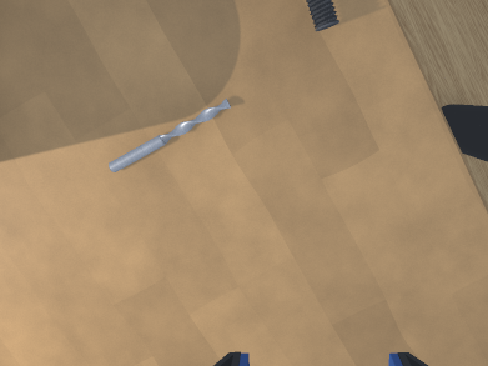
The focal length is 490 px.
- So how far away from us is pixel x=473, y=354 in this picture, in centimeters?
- Somewhere near 33.7 centimeters.
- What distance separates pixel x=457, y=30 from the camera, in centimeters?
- 95.6 centimeters from the camera.
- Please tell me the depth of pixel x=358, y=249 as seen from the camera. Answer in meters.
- Roughly 0.331 meters from the viewpoint.
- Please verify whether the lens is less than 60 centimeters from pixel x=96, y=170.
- yep
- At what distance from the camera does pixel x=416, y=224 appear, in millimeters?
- Somewhere near 325 millimeters.
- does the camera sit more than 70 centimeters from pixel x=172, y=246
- nope
